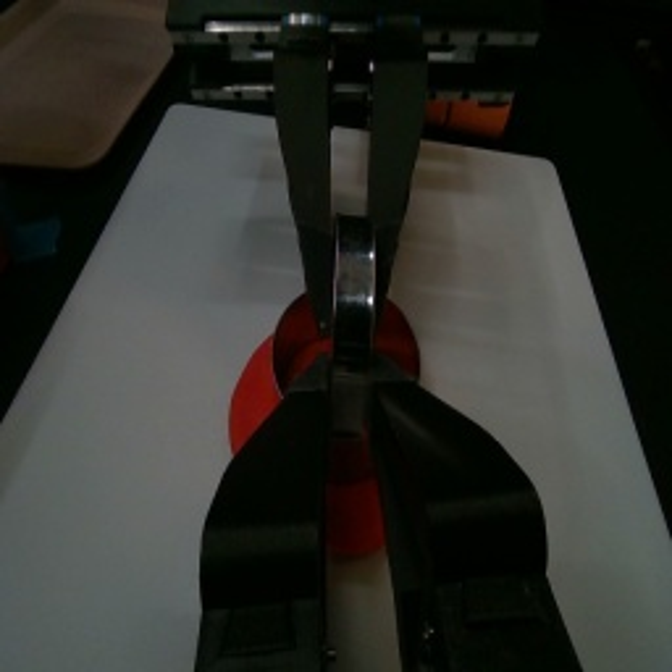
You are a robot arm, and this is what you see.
Along the camera's viewing axis, pixel x=539, y=641 is 6.4 centimetres out.
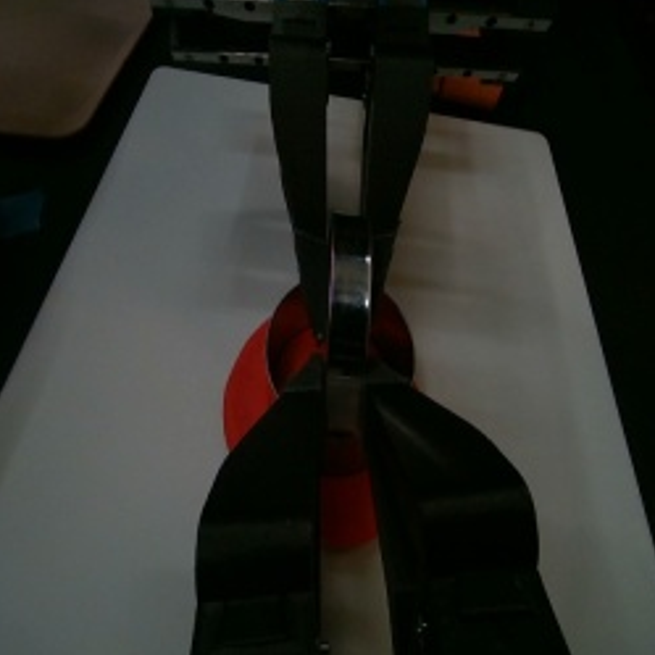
Along the camera's viewing axis, pixel x=251, y=256 is 18.4 centimetres out.
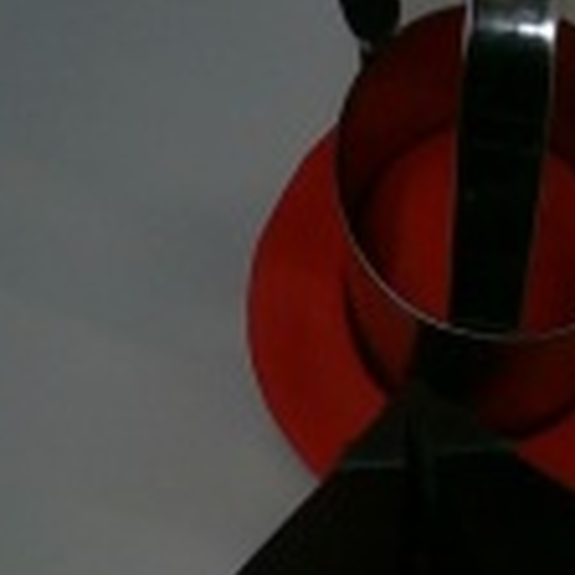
Along the camera's viewing axis, pixel x=161, y=274 is 17.1 centimetres out.
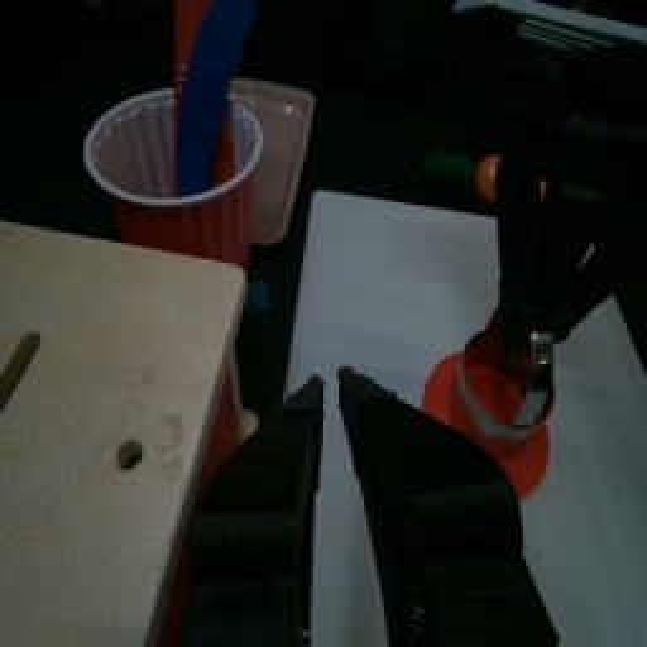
Along the camera's viewing axis, pixel x=380, y=309 is 32.5 centimetres out.
